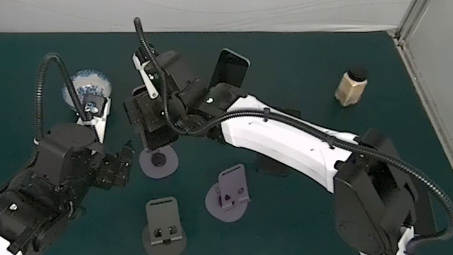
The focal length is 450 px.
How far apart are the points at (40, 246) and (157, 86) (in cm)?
28.0
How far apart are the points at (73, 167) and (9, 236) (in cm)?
10.6
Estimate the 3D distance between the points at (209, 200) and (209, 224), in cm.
5.2
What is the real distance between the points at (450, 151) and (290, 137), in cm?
70.4
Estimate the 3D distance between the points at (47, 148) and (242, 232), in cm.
51.0
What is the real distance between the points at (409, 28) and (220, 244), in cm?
80.4
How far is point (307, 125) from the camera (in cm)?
58.1
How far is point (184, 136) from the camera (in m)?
0.666
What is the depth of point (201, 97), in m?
0.690
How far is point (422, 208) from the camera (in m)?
0.919
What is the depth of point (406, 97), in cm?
112.4
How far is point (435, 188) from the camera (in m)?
0.465
